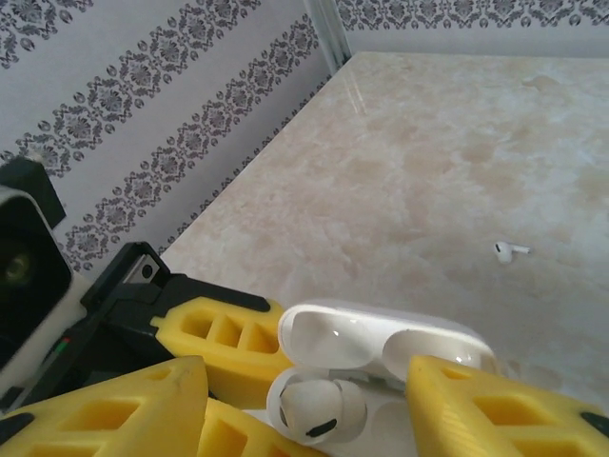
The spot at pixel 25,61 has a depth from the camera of 18.4 inches.
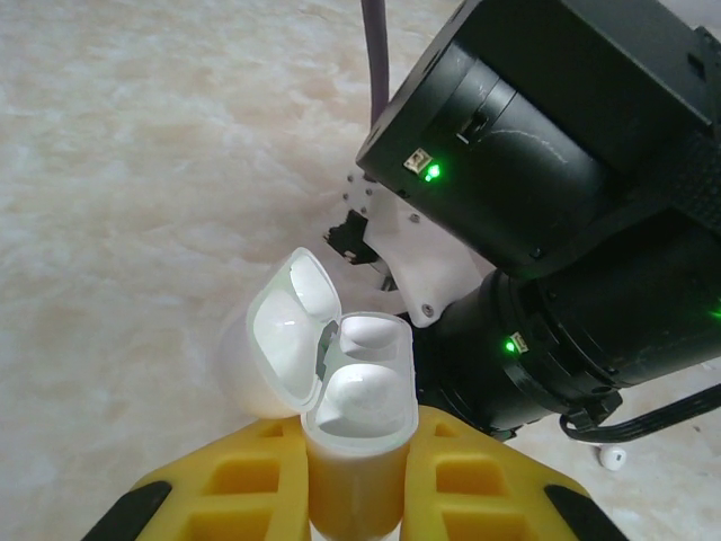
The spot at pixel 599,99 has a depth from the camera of 3.6 inches.
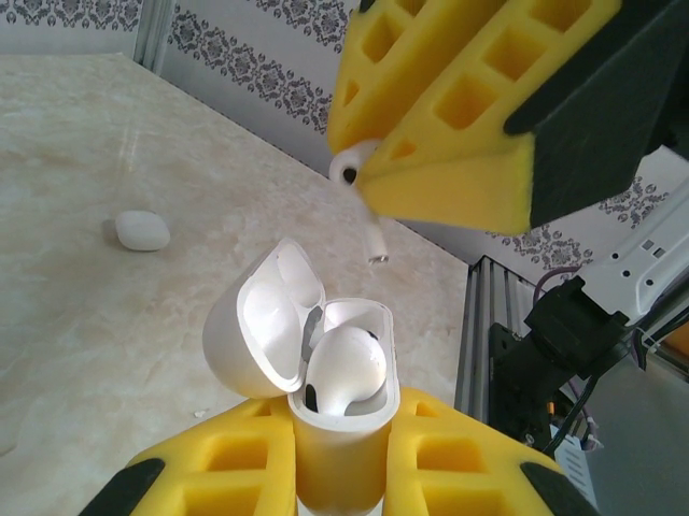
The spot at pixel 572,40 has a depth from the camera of 2.8 inches.
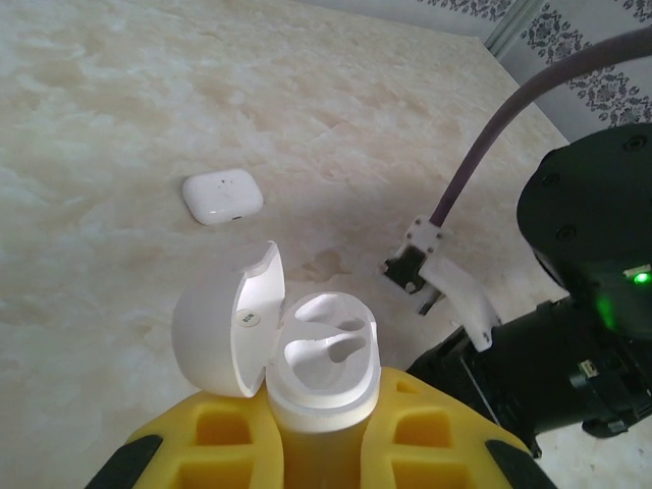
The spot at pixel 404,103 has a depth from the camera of 21.3 inches.
